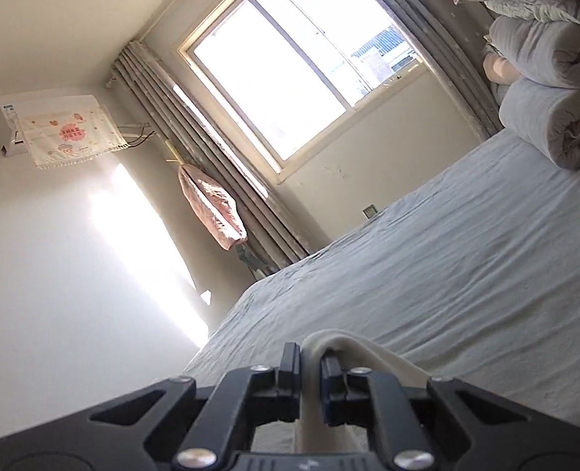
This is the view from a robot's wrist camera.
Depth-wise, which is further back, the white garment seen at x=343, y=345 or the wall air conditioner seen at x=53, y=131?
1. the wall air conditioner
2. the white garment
1
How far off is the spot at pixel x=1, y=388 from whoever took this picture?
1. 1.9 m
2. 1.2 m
2
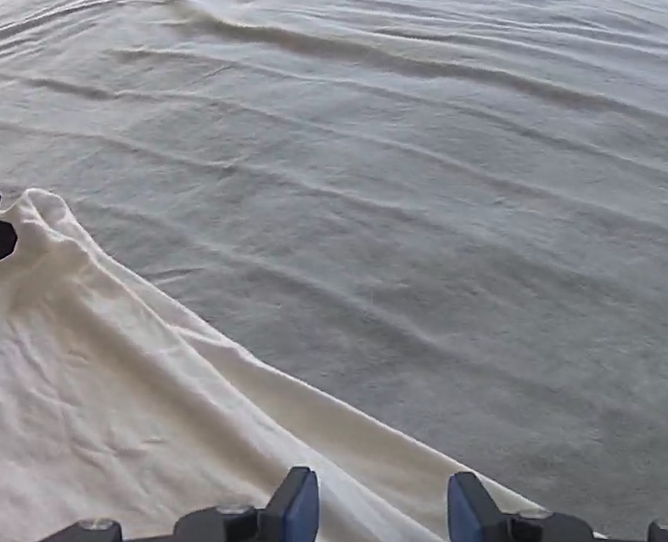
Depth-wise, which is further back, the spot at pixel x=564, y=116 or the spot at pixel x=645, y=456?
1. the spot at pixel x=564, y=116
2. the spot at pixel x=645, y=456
1
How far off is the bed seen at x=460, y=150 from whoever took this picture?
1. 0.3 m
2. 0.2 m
1
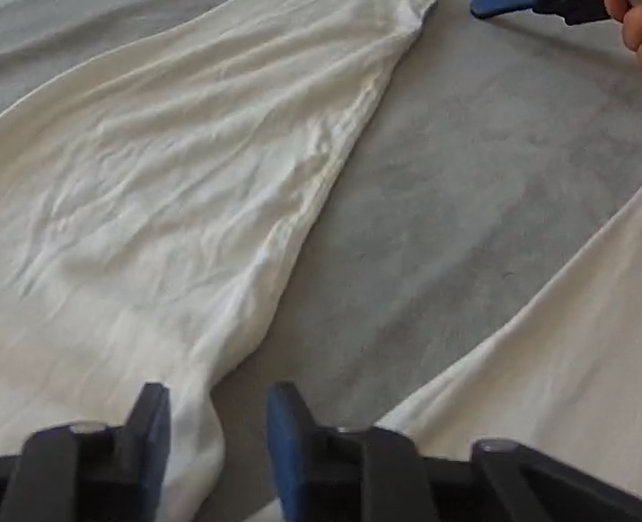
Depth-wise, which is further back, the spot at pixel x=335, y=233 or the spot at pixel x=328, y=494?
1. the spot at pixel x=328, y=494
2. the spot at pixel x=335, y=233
2
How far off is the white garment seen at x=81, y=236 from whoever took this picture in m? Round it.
0.2 m.
